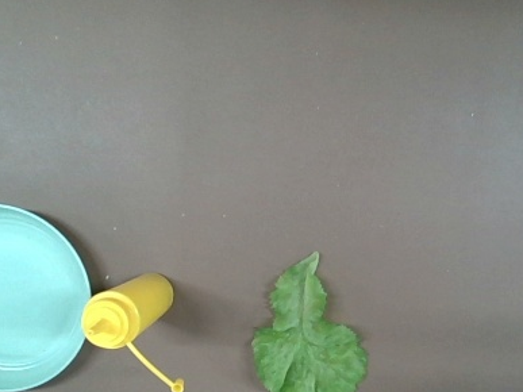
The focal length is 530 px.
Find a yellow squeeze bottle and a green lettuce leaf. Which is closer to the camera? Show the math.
Yellow squeeze bottle: at (123, 310), depth ≈ 41.2 cm
Green lettuce leaf: at (310, 357), depth ≈ 55.7 cm
Depths: 41.2 < 55.7
Answer: yellow squeeze bottle
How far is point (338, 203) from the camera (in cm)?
54.7
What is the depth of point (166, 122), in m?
0.539
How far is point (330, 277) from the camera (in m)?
0.556
